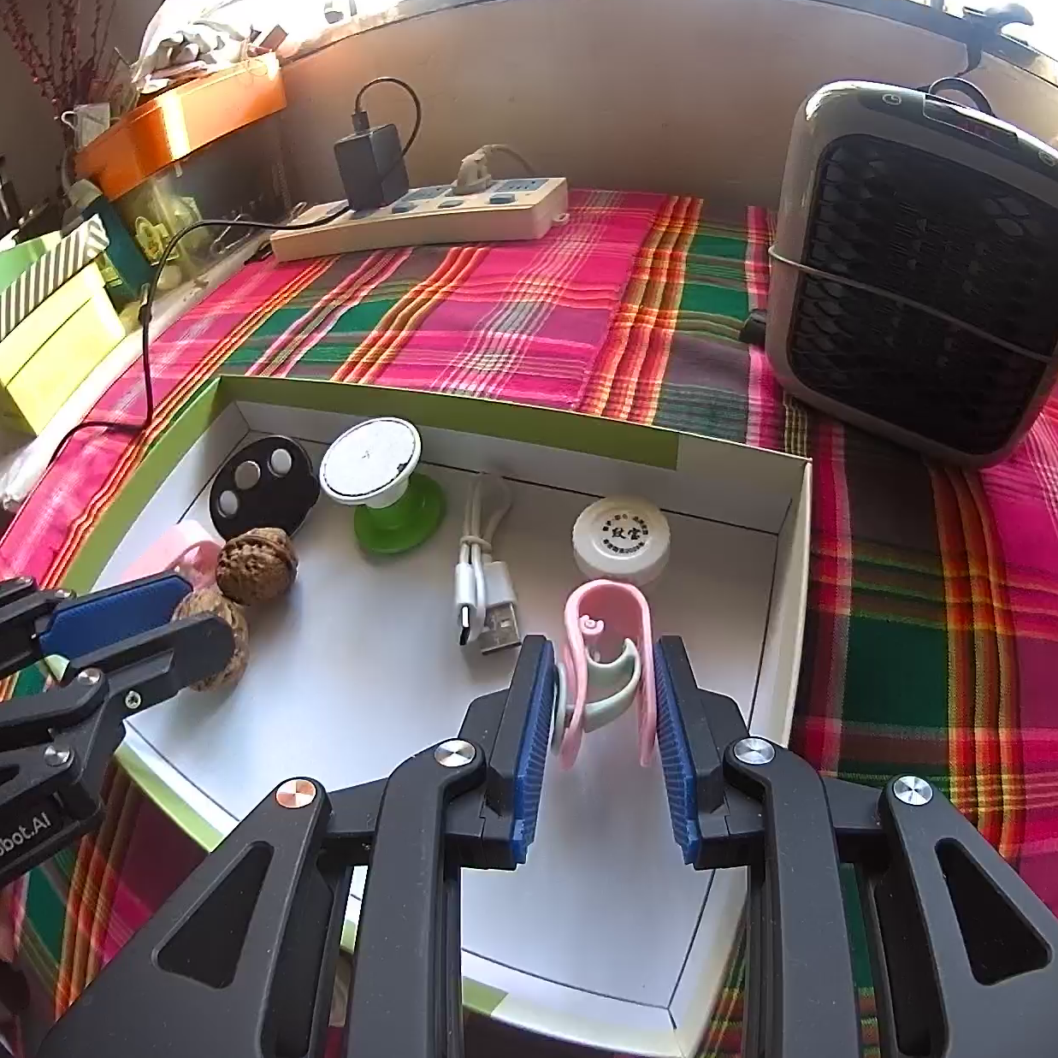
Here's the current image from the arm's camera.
[request] If the picture were mirrored vertically, on which side of the pink clip would the grey fan heater show up, left or right? Format: JSON
[reply] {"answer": "right"}
[request] If a reach ended at the white power strip instead of the grey fan heater, which way must the arm go to fix it, right or left? Format: JSON
[reply] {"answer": "right"}
[request] Suppose something hits the pink clip on the side opposite the white power strip. Does the pink clip move right or left in the image? Format: JSON
[reply] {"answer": "left"}
[request] Assuming identical actual sizes, which would cover fewer pixels: the white power strip or the pink clip? Format: JSON
[reply] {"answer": "the white power strip"}
[request] Suppose the image is mirrored top-to-bottom; is the grey fan heater then positioned higher in it than the pink clip? Format: JSON
[reply] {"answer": "no"}
[request] Suppose a lens blur is added that grows stronger with distance from the camera. Which of the pink clip or the white power strip would be more blurred? Format: JSON
[reply] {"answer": "the white power strip"}
